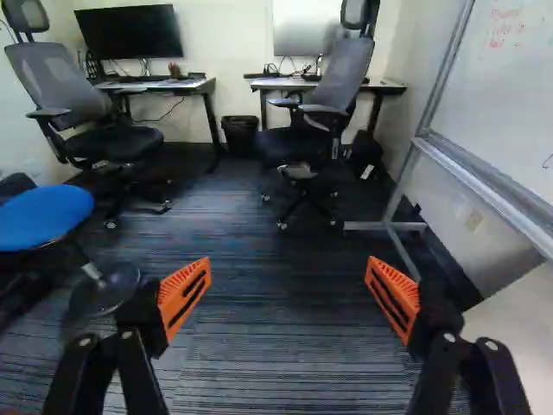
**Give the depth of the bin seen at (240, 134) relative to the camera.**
~212.3 cm.

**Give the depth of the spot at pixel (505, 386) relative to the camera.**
~8.0 cm.

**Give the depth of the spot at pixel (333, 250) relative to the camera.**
~128.7 cm.

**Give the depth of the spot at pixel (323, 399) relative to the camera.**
~74.3 cm.

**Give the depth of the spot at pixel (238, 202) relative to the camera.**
~167.2 cm.

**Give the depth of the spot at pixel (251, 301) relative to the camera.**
~103.2 cm.

